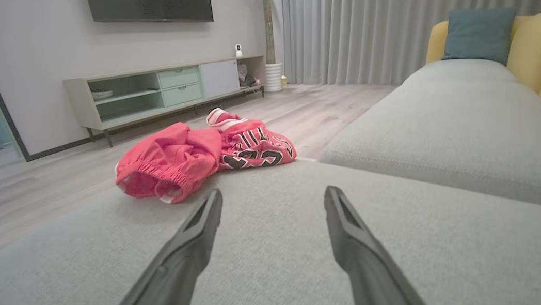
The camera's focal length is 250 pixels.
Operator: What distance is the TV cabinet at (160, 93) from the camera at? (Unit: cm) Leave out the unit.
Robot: 219.2
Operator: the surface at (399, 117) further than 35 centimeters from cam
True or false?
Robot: True
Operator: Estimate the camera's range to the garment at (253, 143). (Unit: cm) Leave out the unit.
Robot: 47.0
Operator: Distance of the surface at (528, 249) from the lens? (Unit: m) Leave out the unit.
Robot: 0.217
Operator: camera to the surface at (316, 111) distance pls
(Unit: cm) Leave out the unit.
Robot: 238.1
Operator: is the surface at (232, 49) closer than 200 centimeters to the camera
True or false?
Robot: False
